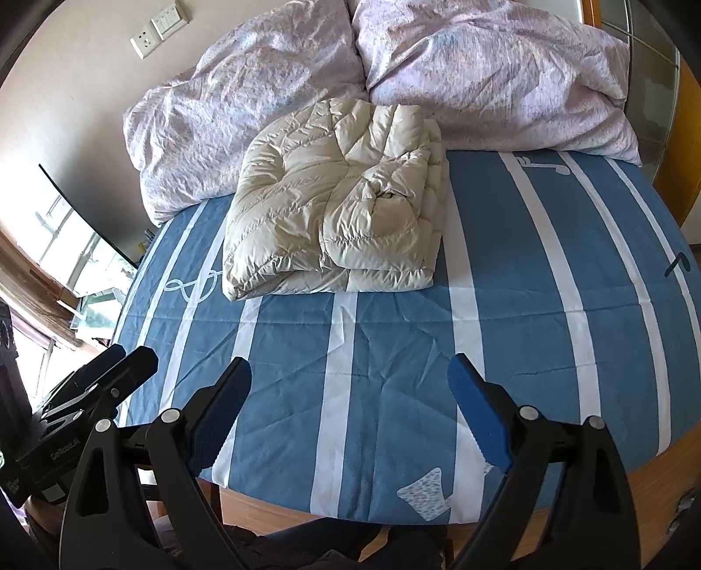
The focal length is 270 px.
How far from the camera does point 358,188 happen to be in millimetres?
261

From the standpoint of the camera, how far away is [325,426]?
0.241m

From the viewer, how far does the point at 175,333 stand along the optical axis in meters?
0.360

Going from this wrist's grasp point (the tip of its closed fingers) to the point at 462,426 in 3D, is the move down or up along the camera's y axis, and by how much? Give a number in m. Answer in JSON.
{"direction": "down", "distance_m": 0.088}

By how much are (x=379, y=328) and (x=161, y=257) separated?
509 mm

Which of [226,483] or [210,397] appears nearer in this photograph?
[210,397]

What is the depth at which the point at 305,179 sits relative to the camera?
28.4 cm

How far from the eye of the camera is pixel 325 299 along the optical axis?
31.7cm

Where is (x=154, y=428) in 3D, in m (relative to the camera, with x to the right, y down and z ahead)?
(-0.061, 0.044, 0.060)

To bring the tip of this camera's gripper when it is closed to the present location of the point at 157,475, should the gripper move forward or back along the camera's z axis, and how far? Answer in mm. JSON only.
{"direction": "back", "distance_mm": 85}

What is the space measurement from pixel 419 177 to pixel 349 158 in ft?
0.276

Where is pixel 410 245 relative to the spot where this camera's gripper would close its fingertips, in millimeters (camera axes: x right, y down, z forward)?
(53, -76, 111)

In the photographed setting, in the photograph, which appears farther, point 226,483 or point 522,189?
point 522,189

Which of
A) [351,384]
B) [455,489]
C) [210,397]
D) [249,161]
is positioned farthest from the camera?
[249,161]

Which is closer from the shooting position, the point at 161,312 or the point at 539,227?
the point at 539,227

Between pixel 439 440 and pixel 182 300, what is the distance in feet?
1.390

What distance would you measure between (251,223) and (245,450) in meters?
0.255

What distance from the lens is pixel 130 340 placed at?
38.9 centimetres

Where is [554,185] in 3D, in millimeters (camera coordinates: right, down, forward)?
(316, -160, 308)

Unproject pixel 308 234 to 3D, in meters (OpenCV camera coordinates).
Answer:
(-0.041, -0.052, 0.255)

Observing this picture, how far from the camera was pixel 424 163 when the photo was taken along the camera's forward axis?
10.69 inches

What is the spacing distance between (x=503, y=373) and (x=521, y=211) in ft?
0.720

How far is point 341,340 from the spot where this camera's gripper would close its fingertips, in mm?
157

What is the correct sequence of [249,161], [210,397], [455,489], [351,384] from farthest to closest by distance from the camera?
[249,161]
[351,384]
[455,489]
[210,397]

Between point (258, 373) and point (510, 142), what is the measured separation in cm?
52.1

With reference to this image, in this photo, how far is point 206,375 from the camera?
0.306 meters

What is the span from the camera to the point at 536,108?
0.288 m
